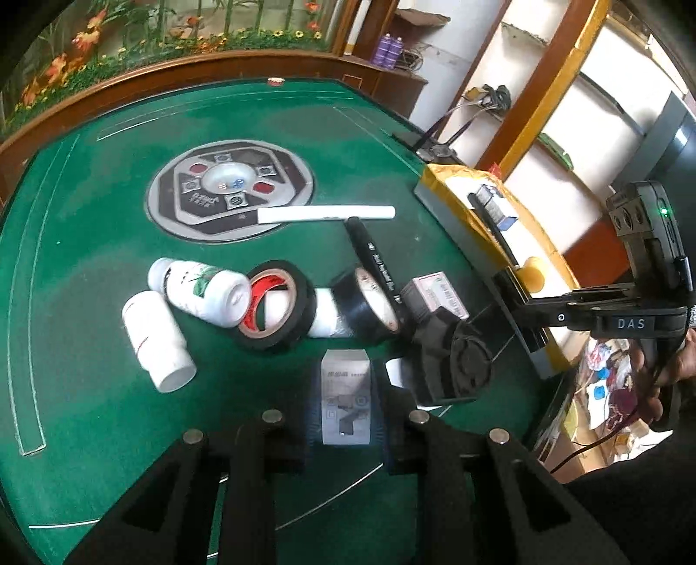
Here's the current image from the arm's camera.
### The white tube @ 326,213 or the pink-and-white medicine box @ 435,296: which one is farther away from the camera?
The white tube.

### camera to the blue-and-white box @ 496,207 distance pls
Around 0.332 meters.

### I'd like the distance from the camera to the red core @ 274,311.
Around 0.162 meters.

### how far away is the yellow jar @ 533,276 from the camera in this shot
Around 0.276 meters.

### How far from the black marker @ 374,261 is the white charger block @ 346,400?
Around 0.146 meters.

